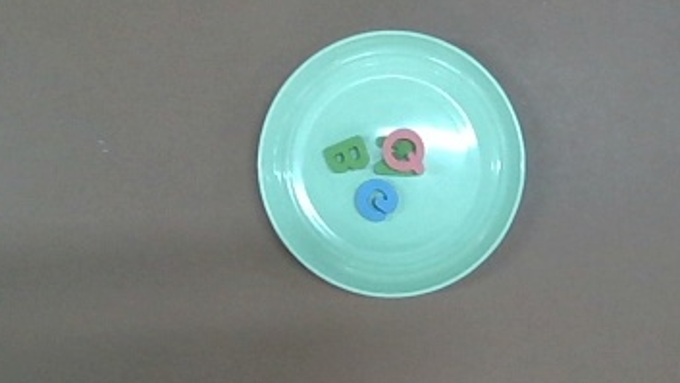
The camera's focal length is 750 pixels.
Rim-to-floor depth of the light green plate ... 1.5 centimetres
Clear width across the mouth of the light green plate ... 18.6 centimetres
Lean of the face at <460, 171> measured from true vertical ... 88°
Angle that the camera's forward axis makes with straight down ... 5°
